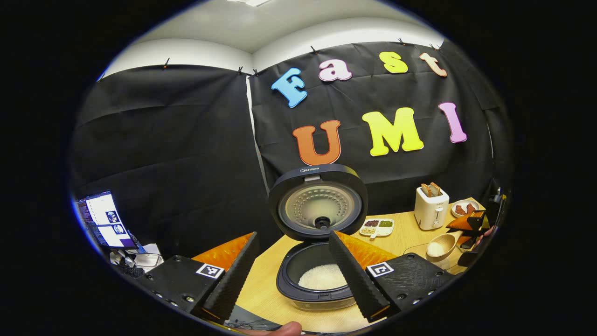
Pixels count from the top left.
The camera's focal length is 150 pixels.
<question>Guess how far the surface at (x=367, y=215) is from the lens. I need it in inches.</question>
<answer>Approximately 29.7 inches.</answer>
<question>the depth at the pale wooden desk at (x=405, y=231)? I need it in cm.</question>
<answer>Approximately 42.1 centimeters.</answer>
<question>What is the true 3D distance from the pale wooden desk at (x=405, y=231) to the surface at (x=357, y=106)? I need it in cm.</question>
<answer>Approximately 76.7 centimeters.</answer>
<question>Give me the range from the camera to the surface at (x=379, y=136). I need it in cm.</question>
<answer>Approximately 70.8 centimeters.</answer>
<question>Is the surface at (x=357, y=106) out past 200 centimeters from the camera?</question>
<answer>No.</answer>
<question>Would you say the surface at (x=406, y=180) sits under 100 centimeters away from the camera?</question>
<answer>Yes.</answer>
